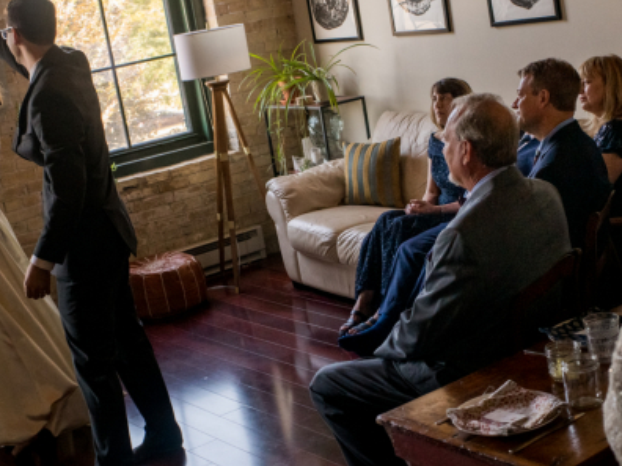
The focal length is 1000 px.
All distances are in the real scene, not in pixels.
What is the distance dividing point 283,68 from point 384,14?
813 millimetres

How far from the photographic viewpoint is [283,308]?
586 cm

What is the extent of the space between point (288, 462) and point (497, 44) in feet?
9.59

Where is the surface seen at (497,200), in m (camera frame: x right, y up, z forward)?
(0.51, 0.09, 2.71)

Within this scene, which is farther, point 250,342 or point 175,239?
point 175,239

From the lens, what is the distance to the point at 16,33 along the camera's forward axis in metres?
3.49

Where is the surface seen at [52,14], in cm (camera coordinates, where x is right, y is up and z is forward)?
(-89, 75, 352)

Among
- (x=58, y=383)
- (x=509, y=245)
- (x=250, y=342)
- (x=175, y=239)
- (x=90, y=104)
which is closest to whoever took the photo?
(x=509, y=245)

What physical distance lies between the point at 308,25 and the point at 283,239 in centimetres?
181

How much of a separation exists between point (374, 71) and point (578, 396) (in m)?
4.63

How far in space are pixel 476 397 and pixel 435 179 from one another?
8.79ft

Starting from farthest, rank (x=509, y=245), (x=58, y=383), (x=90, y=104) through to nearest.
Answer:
(x=58, y=383) → (x=90, y=104) → (x=509, y=245)

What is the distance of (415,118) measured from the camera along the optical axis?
20.0 ft

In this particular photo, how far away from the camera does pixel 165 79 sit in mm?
7044

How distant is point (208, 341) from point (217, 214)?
1.32 m

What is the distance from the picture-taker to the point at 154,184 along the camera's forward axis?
6719 millimetres

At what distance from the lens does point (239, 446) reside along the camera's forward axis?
4.06 meters

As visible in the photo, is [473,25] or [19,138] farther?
[473,25]

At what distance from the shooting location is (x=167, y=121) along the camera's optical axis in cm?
707

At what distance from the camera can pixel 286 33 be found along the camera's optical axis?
7257 millimetres

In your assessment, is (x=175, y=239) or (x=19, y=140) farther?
(x=175, y=239)

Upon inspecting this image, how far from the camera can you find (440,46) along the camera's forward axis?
6.09 m

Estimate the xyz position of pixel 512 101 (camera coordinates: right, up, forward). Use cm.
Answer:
(115, 75, 564)
